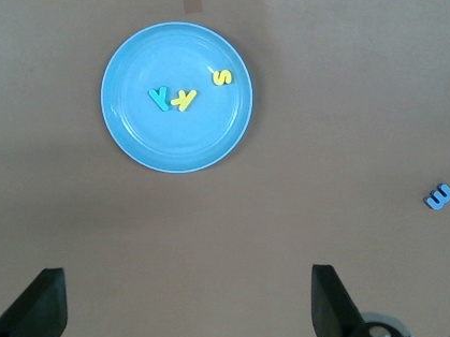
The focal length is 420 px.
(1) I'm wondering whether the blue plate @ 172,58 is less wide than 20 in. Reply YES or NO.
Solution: YES
